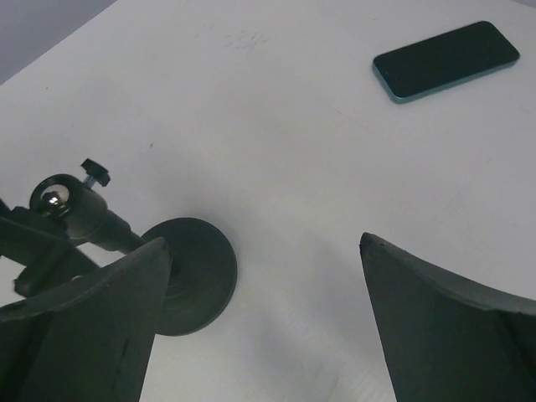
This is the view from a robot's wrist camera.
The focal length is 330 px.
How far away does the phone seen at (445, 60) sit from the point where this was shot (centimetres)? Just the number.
36.3
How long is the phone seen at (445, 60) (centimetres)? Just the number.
14.6
